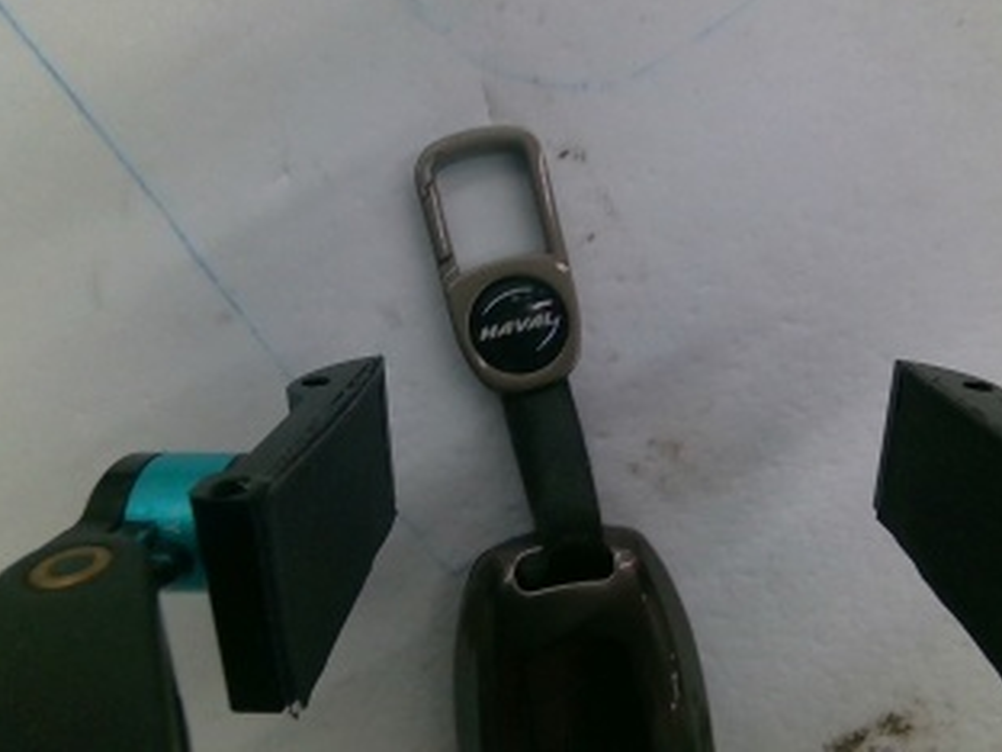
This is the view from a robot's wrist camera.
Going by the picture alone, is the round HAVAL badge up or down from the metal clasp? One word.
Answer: Down.
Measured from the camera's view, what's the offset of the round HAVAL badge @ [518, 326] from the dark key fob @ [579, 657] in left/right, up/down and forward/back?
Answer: 1.0 centimeters left, 5.0 centimeters up, 0.6 centimeters forward.
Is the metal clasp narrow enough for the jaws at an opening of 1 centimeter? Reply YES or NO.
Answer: NO.
